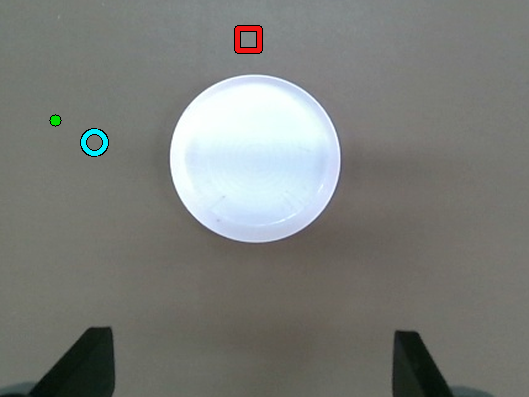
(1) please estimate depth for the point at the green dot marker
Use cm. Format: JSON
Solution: {"estimate_cm": 53.1}
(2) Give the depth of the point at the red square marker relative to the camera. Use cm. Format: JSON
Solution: {"estimate_cm": 50.2}
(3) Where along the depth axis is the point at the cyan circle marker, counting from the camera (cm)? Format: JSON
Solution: {"estimate_cm": 53.6}
